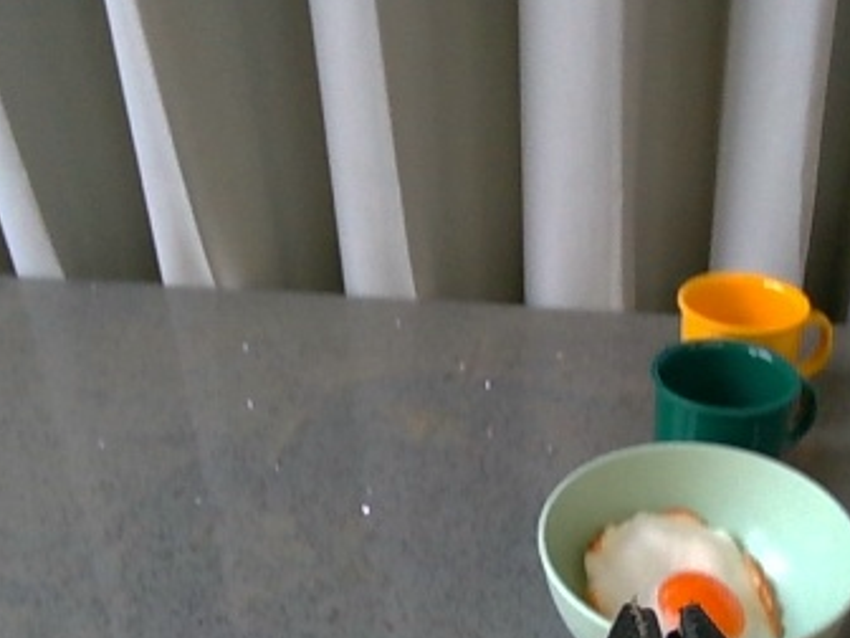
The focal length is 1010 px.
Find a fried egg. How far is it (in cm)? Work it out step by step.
Position in the image: (659, 560)
Endpoints: (585, 557), (770, 584)
Span in the image = sqrt((770 - 585)^2 + (584 - 557)^2) = 187 px
True span ≈ 8.3 cm
Depth = focal length * true span / span in the image = 1010 * 8.3 / 187 = 44.8 cm
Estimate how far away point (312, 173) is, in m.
0.72
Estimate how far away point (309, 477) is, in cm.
53.8
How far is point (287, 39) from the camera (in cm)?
66.3
